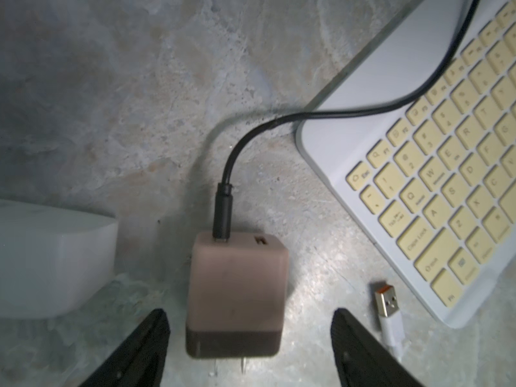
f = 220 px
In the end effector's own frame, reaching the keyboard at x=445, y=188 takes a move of 0.116 meters right, 0.035 meters up and 0.054 meters forward.
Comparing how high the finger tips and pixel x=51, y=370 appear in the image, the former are higher.
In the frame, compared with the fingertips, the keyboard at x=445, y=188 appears higher.
